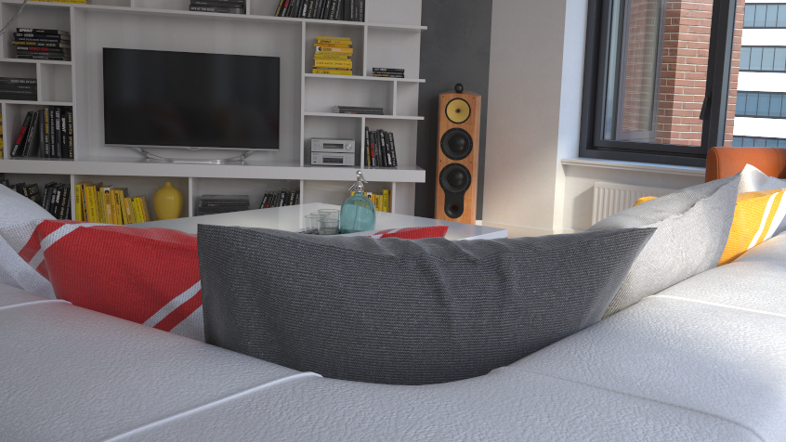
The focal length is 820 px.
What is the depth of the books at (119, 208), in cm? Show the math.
Endpoints: (118, 188), (122, 223)
True size ~ 22.8 cm
Size in pixels = sqrt((122 - 118)**2 + (223 - 188)**2) = 35 px
Distance from the camera = focal length * true size / size in pixels = 820 * 22.8 / 35 = 534.2 cm
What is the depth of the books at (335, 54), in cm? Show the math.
Endpoints: (314, 55), (352, 53)
True size ~ 25.7 cm
Size in pixels = sqrt((352 - 314)**2 + (55 - 53)**2) = 38 px
Distance from the camera = focal length * true size / size in pixels = 820 * 25.7 / 38 = 554.6 cm
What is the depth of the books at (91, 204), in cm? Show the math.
Endpoints: (90, 182), (93, 222)
True size ~ 25.5 cm
Size in pixels = sqrt((93 - 90)**2 + (222 - 182)**2) = 40 px
Distance from the camera = focal length * true size / size in pixels = 820 * 25.5 / 40 = 522.8 cm
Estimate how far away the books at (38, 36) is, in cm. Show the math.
Endpoints: (13, 34), (69, 36)
True size ~ 35.5 cm
Size in pixels = sqrt((69 - 13)**2 + (36 - 34)**2) = 56 px
Distance from the camera = focal length * true size / size in pixels = 820 * 35.5 / 56 = 519.8 cm
